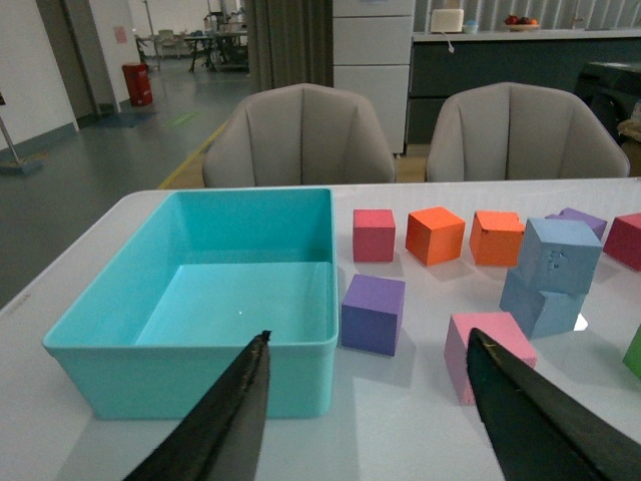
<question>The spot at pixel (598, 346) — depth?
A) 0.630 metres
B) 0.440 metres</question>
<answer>B)</answer>
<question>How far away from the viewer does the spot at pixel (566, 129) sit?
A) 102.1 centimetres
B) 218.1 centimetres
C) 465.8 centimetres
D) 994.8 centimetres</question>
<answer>A)</answer>
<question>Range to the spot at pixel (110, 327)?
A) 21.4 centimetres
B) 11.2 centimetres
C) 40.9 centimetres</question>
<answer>C)</answer>
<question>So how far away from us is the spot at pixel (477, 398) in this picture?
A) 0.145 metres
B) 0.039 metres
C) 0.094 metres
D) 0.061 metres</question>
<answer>C)</answer>
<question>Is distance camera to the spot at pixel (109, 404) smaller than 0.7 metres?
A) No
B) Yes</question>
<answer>B)</answer>
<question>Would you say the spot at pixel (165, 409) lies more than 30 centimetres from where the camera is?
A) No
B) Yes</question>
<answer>B)</answer>
